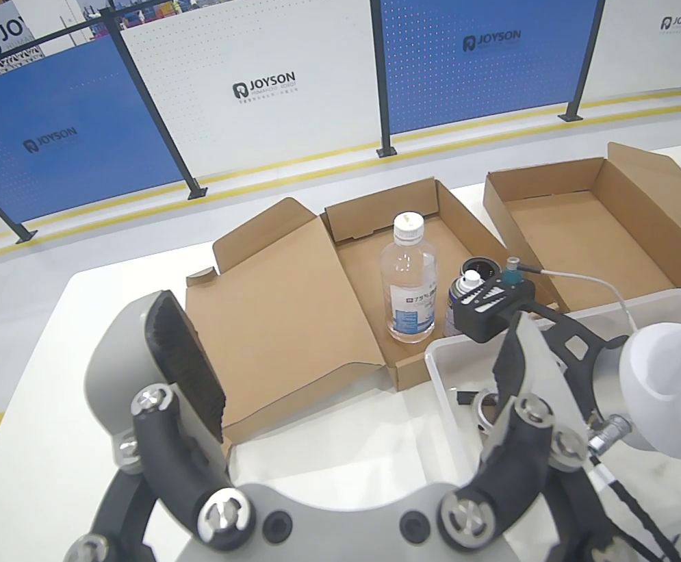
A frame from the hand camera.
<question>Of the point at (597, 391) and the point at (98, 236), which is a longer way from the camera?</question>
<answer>point at (98, 236)</answer>
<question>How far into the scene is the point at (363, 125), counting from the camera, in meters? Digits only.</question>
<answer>2.40</answer>
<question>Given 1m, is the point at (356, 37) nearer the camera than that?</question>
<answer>No.</answer>
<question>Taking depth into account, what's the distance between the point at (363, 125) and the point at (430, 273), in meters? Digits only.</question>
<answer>2.33</answer>
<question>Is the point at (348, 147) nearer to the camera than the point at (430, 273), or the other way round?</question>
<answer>point at (430, 273)</answer>
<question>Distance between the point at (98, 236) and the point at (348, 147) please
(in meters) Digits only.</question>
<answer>1.94</answer>
